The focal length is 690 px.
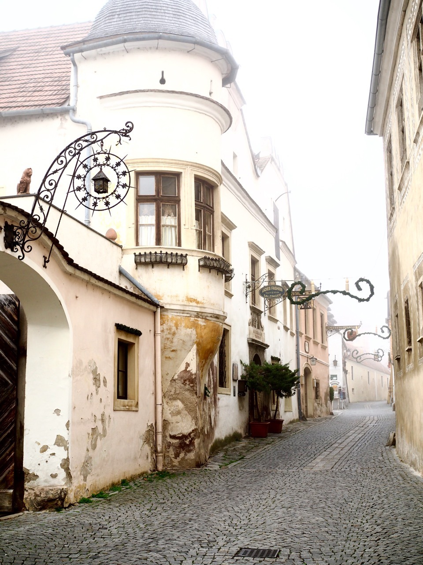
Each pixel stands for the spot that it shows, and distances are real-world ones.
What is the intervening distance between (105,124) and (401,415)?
8.83 m

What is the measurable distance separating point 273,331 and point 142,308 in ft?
40.4

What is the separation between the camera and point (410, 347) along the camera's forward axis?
41.7ft

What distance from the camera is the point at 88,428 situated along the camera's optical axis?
10.1 metres

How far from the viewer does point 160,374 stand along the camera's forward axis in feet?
44.0

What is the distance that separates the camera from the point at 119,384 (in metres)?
11.9

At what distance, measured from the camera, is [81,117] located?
47.8 feet

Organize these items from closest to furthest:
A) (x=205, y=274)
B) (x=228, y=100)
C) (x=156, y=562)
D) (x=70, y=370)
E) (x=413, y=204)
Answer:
(x=156, y=562) → (x=70, y=370) → (x=413, y=204) → (x=205, y=274) → (x=228, y=100)

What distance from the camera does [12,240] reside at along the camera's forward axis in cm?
841

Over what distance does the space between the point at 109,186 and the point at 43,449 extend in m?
6.22

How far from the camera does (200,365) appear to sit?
13914mm

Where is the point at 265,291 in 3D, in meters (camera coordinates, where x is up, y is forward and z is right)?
(-0.26, 20.28, 1.58)

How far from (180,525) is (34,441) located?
8.34 ft

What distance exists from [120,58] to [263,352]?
11.4m

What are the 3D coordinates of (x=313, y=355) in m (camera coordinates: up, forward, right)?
(-3.55, 33.56, 4.94)

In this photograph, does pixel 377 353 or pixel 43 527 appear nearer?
pixel 43 527

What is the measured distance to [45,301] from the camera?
9.44 m

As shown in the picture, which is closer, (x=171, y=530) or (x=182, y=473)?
(x=171, y=530)

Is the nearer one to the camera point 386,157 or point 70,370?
point 70,370

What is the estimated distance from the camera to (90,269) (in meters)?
12.0

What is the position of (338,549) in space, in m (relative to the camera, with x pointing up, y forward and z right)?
(-2.57, 6.70, 1.23)

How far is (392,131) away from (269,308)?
30.9 feet

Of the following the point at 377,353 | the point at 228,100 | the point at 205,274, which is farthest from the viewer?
the point at 377,353
